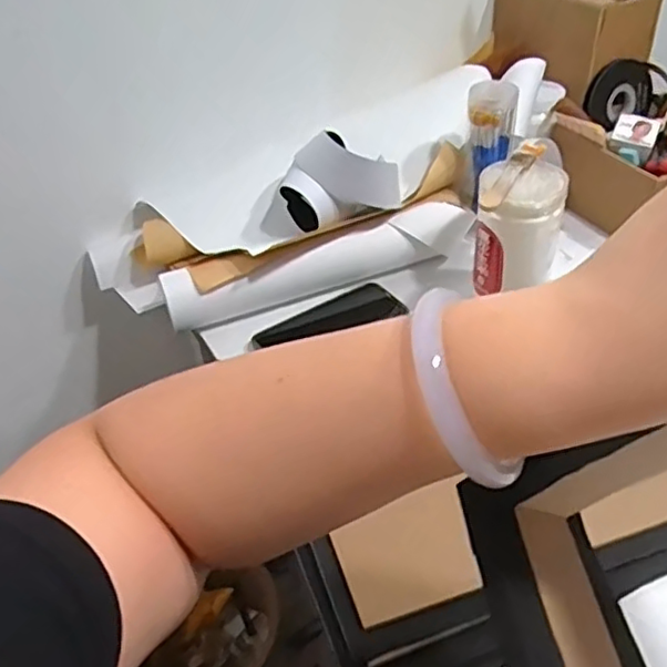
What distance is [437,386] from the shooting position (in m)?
0.254

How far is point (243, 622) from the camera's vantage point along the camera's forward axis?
1065mm

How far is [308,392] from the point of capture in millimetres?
285

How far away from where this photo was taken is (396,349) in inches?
10.61

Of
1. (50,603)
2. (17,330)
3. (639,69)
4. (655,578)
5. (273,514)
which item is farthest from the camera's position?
(639,69)

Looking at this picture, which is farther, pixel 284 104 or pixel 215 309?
pixel 284 104

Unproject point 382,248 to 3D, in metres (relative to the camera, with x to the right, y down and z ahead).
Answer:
(0.056, -0.096, 0.768)

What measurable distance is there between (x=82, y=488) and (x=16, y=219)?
1.291 feet

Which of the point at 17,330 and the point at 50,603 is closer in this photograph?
the point at 50,603

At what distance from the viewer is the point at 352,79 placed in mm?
921

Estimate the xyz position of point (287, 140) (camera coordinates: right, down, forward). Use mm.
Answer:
(-62, -262, 914)

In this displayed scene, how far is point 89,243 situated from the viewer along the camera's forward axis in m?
0.789

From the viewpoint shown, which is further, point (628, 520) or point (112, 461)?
point (628, 520)

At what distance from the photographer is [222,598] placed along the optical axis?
105.8 cm

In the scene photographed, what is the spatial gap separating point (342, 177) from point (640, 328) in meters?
0.547

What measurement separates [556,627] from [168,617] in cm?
17.8

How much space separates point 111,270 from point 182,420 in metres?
0.574

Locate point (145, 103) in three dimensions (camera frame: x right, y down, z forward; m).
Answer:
(-0.197, -0.241, 0.706)

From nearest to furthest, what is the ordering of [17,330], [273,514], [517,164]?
1. [273,514]
2. [517,164]
3. [17,330]

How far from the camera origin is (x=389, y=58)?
932mm

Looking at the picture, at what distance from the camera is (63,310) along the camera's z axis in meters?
0.827

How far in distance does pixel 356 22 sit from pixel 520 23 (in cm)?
22.9

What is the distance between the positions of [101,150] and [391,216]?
1.042 feet
